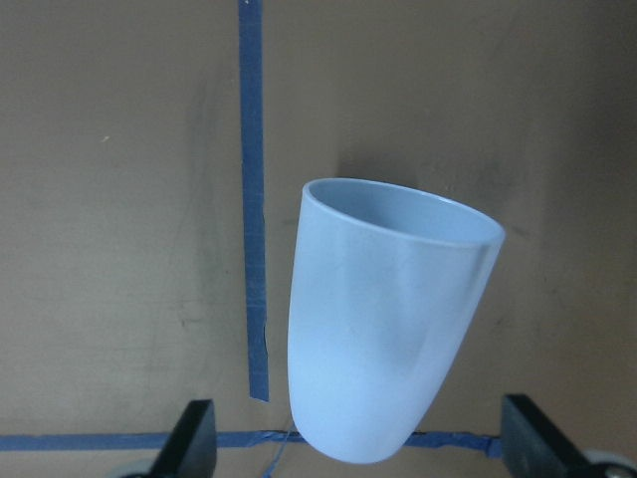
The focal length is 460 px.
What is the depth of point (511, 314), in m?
0.239
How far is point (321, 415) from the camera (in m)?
0.181
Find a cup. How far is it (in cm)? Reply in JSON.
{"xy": [394, 261], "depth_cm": 14.9}
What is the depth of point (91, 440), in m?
0.247
